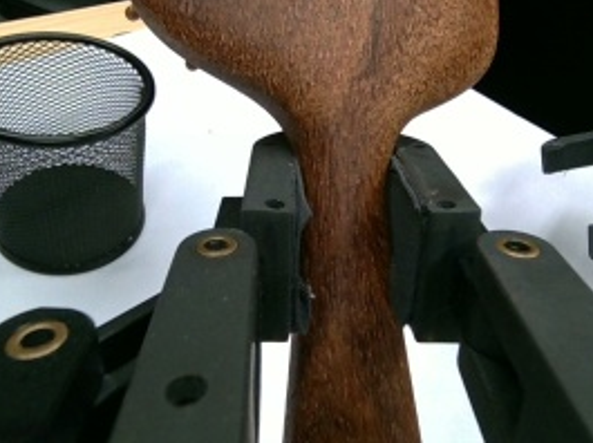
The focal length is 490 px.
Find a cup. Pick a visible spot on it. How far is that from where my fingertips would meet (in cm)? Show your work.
Where the fingertips would meet: pixel (347, 207), depth ≈ 11.4 cm
Cup: pixel (48, 92), depth ≈ 25.5 cm
Forward = object depth - fingertip depth = 25.5 - 11.4 = 14.1 cm
Right of the fingertips ≈ -14.6 cm
Down from the fingertips ≈ -5.1 cm
Total distance = √(forward² + right² + down²) = √(14.1² + (-14.6)² + (-5.1)²) = 20.9 cm
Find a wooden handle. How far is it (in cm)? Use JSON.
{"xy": [321, 1], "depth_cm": 8.9}
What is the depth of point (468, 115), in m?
0.497
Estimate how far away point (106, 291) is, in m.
0.263
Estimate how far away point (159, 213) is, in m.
0.310
